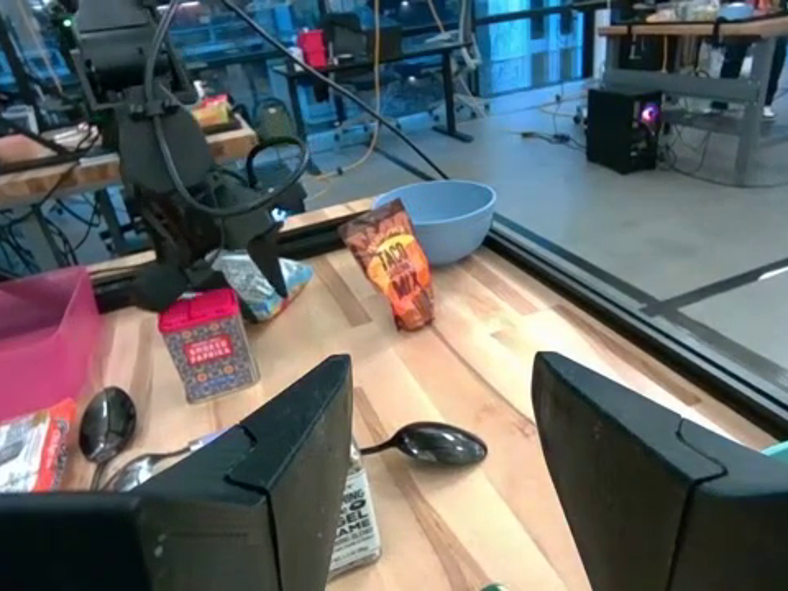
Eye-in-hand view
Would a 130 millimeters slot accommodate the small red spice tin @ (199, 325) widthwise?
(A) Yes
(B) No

A

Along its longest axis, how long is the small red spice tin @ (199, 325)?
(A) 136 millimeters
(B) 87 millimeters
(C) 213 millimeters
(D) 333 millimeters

B

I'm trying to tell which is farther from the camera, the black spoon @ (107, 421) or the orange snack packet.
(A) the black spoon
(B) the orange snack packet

B

